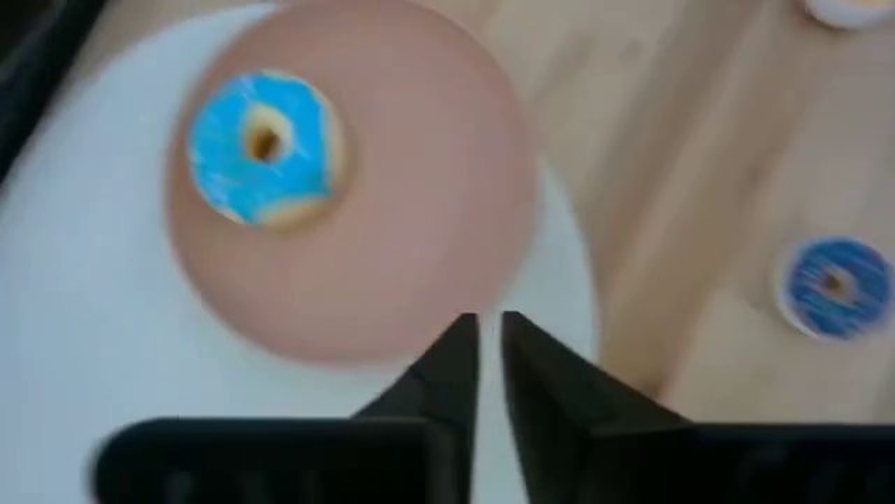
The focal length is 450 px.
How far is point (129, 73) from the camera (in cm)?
27.0
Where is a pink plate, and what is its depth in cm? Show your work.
Location: (406, 223)
Edge pixels: (165, 182), (534, 182)
Size in pixels = 534 - 165 = 369 px
Real size ≈ 19.2 cm
Distance from the camera = focal length · real size / size in pixels = 450 · 19.2 / 369 = 23.4 cm
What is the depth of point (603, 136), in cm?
24.0
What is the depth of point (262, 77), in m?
0.224
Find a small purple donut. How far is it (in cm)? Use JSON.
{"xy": [832, 284], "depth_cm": 20.7}
